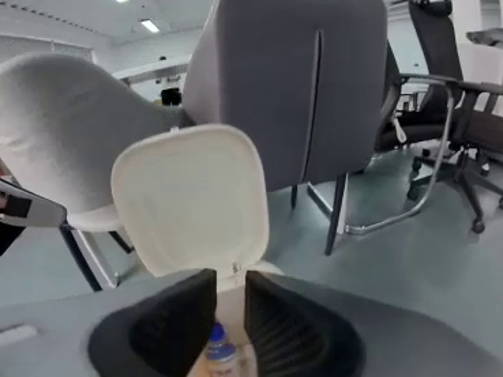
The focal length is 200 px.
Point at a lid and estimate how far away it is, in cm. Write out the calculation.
Position in the image: (190, 191)
Edge pixels: (122, 218), (264, 191)
Size in the image = sqrt((264 - 122)**2 + (218 - 191)**2) = 145 px
Actual size ~ 18.3 cm
Distance = focal length * actual size / size in the image = 200 * 18.3 / 145 = 25.2 cm
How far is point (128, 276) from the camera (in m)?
0.775
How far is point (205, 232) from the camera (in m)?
0.283
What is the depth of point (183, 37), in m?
5.106
